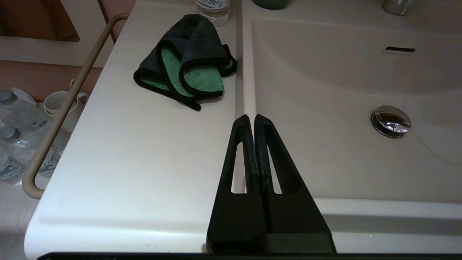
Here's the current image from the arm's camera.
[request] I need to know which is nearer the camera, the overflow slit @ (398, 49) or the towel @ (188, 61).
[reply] the towel
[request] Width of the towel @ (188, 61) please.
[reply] approximately 0.130 m
